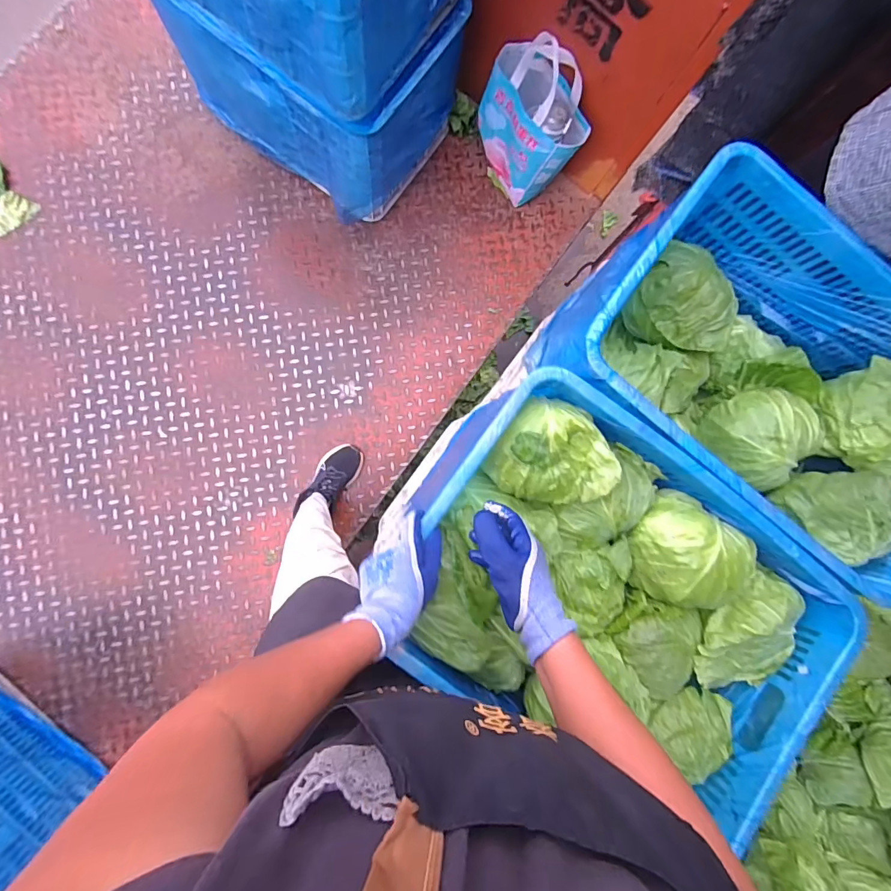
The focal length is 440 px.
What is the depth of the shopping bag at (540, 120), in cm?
113.6
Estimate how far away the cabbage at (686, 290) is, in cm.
81.2
